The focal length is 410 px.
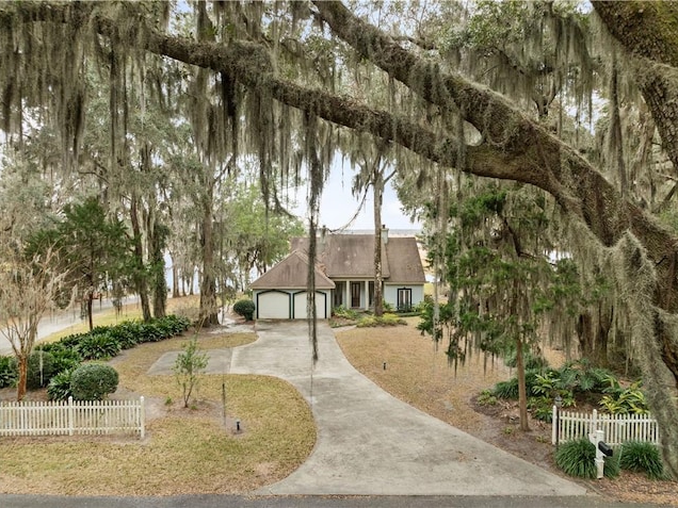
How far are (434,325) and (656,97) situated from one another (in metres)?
5.26

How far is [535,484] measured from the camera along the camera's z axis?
19.0ft

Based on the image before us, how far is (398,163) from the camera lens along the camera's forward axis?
224 inches

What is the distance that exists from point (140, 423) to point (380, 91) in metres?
7.81

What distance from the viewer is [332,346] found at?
1494 cm

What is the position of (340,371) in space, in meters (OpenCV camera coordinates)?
(0.05, 3.42, 11.84)

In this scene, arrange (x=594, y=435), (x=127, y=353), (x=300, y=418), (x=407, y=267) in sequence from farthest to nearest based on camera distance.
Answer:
(x=407, y=267), (x=127, y=353), (x=300, y=418), (x=594, y=435)

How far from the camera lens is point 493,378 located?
1116cm

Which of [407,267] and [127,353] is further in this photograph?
[407,267]

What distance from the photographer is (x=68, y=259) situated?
497 inches

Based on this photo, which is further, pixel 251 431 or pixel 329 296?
pixel 329 296

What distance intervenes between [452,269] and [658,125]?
14.9ft

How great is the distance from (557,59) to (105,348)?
14.1 metres

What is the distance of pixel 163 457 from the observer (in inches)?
251

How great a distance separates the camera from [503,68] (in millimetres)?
7149

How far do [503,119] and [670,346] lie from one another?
2.39 m

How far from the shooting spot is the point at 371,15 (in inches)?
274

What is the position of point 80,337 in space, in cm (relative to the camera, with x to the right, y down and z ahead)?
(-826, 266, 1298)

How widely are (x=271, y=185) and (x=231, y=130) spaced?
0.89m

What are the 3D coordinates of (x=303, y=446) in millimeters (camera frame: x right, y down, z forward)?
(-605, 3270, 6886)

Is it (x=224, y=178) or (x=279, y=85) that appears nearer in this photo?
(x=279, y=85)

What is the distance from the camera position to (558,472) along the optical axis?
6160 mm

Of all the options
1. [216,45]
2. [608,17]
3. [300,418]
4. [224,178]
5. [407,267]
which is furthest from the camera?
[407,267]
